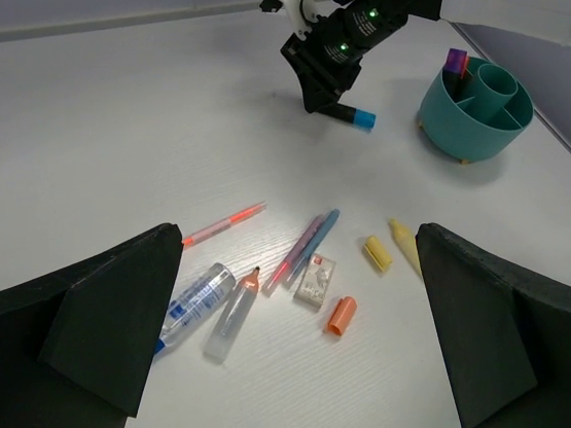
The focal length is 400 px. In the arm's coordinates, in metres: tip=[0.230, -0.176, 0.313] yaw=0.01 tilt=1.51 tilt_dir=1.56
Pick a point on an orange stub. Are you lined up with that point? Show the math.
Orange stub: pixel (342, 317)
Going straight down, the gripper lands at: (235, 377)
Gap right in the image: about 0.104 m
Gap up in the image: about 0.059 m
Image right, in the arm's axes = (cos(yaw), sin(yaw)) = (cos(0.01), sin(0.01)) = (1.000, 0.010)
Image up, in the arm's axes = (-sin(yaw), cos(yaw)) = (-0.010, 1.000)
Move = gap right * image right + gap up * image up = 0.104 * (1.000, 0.010) + 0.059 * (-0.010, 1.000) = (0.103, 0.060) m
New position = tip + move = (0.230, -0.176) + (0.103, 0.060) = (0.333, -0.116) m
Length of the move = sqrt(0.103^2 + 0.060^2) = 0.119 m
Lined up (within 0.02 m)? 0.119 >= 0.02, so no
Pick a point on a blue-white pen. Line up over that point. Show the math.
Blue-white pen: pixel (332, 216)
Going straight down, the gripper lands at: (235, 377)
Gap right in the image: about 0.100 m
Gap up in the image: about 0.186 m
Image right, in the arm's axes = (cos(yaw), sin(yaw)) = (cos(0.01), sin(0.01)) = (1.000, 0.010)
Image up, in the arm's axes = (-sin(yaw), cos(yaw)) = (-0.010, 1.000)
Move = gap right * image right + gap up * image up = 0.100 * (1.000, 0.010) + 0.186 * (-0.010, 1.000) = (0.098, 0.187) m
New position = tip + move = (0.230, -0.176) + (0.098, 0.187) = (0.328, 0.011) m
Length of the move = sqrt(0.098^2 + 0.187^2) = 0.211 m
Lined up before the move (within 0.02 m)? 0.211 >= 0.02, so no
